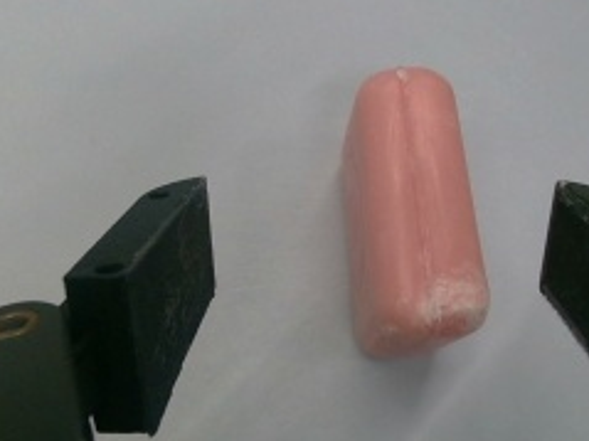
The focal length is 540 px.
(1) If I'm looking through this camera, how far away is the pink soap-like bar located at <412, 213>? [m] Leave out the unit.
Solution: 0.136
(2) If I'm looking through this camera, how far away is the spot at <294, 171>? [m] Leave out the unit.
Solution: 0.198
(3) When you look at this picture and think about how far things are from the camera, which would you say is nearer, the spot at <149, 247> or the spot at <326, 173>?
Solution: spot at <149, 247>
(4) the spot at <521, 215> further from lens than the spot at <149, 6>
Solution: No.
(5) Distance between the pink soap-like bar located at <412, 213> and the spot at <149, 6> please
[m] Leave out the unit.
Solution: 0.152
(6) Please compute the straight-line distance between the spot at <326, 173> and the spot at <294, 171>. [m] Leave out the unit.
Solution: 0.012
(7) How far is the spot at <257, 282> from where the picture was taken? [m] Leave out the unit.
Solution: 0.183
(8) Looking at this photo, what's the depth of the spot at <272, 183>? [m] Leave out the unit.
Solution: 0.196
